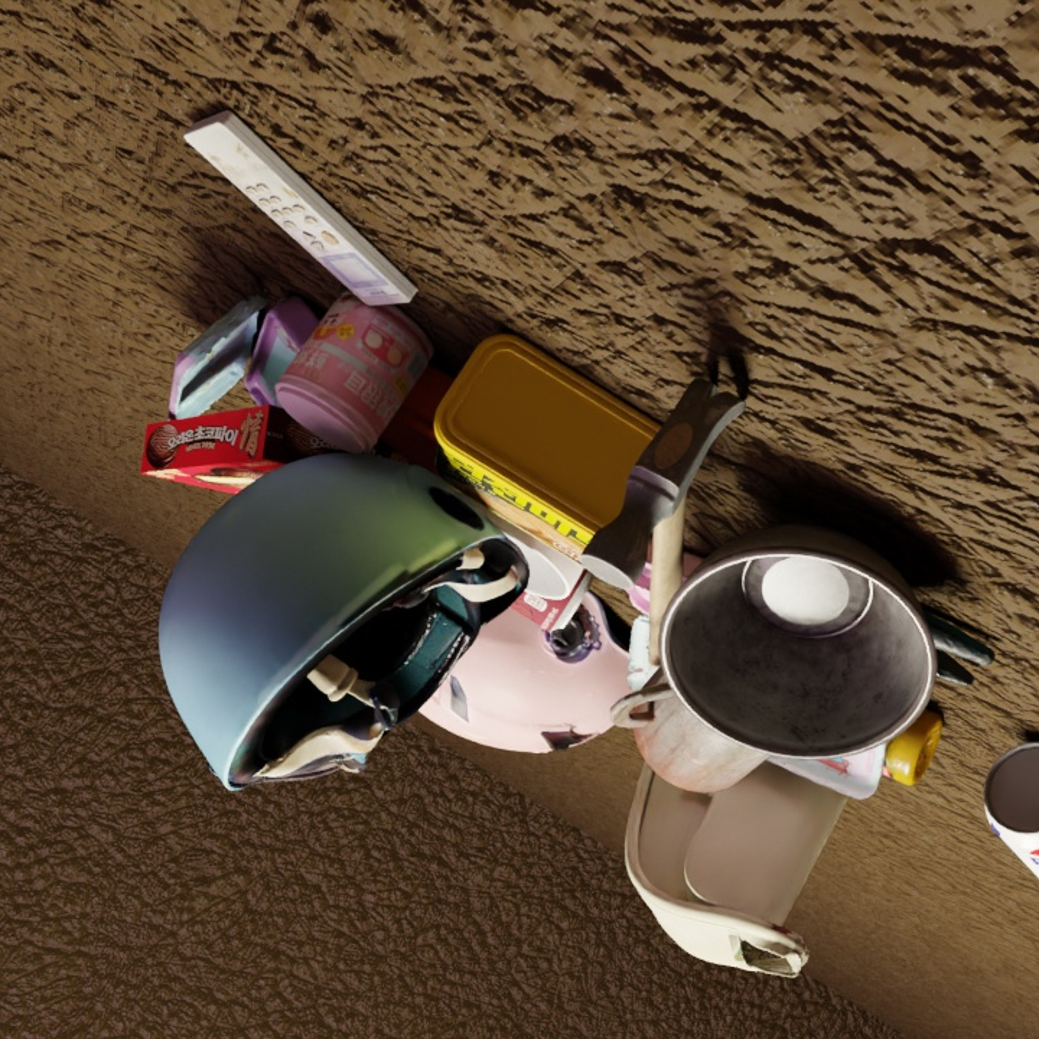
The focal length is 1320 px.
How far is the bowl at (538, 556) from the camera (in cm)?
93.2
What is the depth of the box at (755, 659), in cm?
89.5
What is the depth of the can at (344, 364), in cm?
78.6
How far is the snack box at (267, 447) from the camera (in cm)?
93.9
